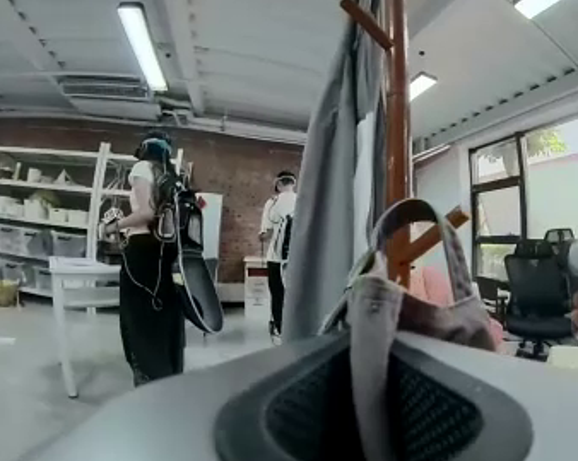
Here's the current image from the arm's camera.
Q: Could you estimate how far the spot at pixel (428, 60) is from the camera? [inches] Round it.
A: Roughly 77 in
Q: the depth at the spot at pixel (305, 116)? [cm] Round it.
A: Roughly 362 cm
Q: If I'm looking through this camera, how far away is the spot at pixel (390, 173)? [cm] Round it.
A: Roughly 28 cm
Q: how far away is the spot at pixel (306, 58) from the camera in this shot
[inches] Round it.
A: Roughly 91 in
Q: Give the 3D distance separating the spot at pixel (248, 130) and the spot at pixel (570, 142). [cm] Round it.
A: Roughly 416 cm
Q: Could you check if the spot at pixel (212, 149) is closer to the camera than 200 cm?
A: No
